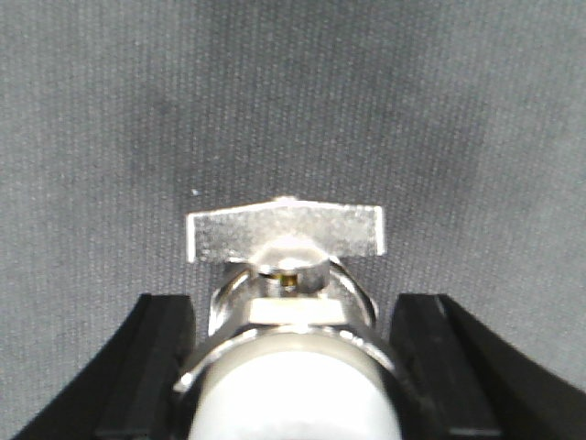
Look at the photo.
Depth to pixel x=209, y=198, please.
a) 4.4 cm
b) 15.9 cm
c) 8.4 cm
Answer: b
How far is pixel x=52, y=410 from me, looking through this camera?
a) 7.2 cm
b) 5.0 cm
Answer: a
How far is pixel x=2, y=284 from pixel x=309, y=49?
a) 13.7 cm
b) 3.1 cm
c) 6.5 cm
Answer: a
How far back from the lens is pixel x=3, y=178?
a) 30.1 cm
b) 7.9 cm
c) 15.4 cm
Answer: c
the depth at pixel x=514, y=362?
a) 7.9 cm
b) 25.8 cm
c) 14.3 cm
Answer: a
Tell me the distance from the viewpoint to pixel x=309, y=49.
a) 14.7 cm
b) 8.6 cm
c) 43.2 cm
d) 25.2 cm
Answer: a
Along the viewing direction, how far away is pixel x=25, y=72?
a) 14.5 cm
b) 3.5 cm
c) 7.2 cm
d) 1.7 cm
Answer: a
